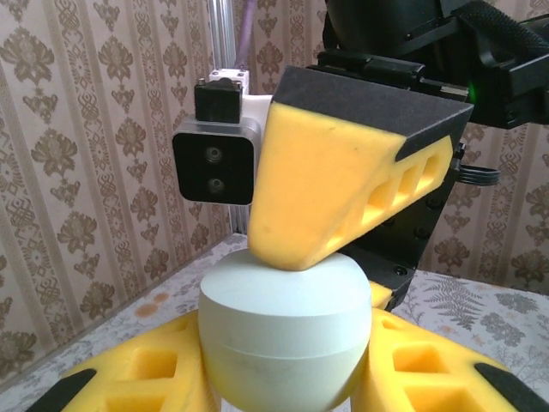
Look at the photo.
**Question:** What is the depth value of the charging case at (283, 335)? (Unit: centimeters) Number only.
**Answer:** 5.8

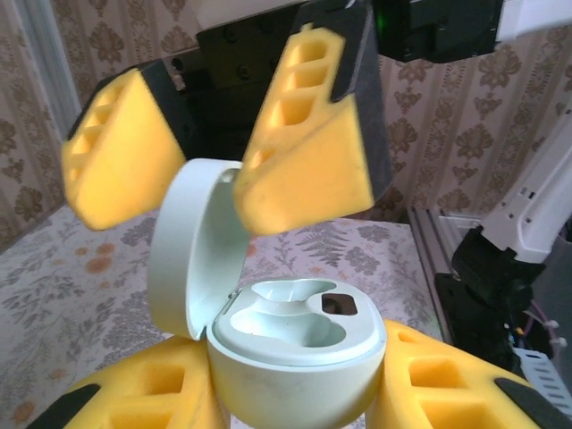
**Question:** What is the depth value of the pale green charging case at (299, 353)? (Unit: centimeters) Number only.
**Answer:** 6.1

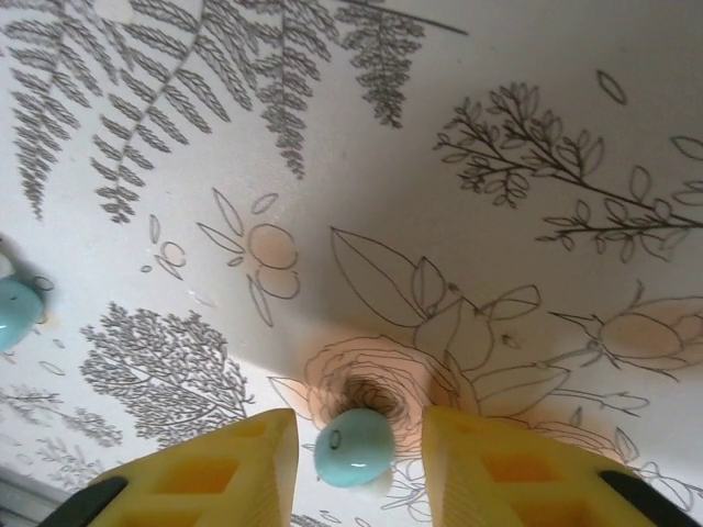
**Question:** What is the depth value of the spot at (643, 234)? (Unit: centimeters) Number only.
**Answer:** 6.6

